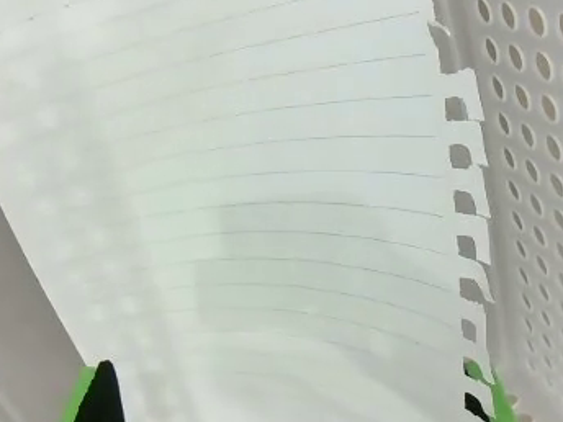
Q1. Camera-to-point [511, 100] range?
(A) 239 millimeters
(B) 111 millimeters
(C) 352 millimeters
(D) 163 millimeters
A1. D

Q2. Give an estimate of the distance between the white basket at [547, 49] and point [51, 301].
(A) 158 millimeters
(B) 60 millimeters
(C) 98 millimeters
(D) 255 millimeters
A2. A

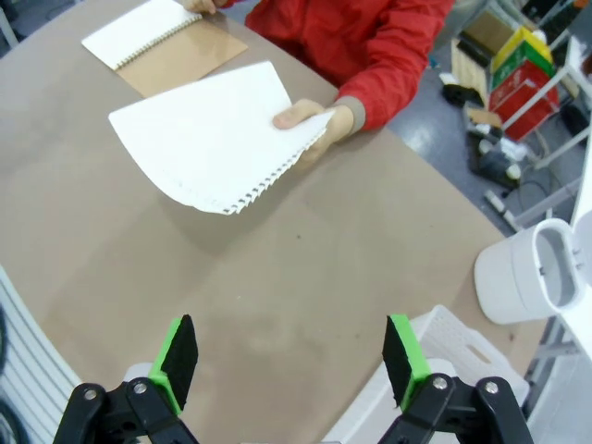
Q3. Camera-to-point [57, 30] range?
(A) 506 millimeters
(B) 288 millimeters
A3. A

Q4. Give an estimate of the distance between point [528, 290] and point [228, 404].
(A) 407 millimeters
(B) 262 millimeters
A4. A

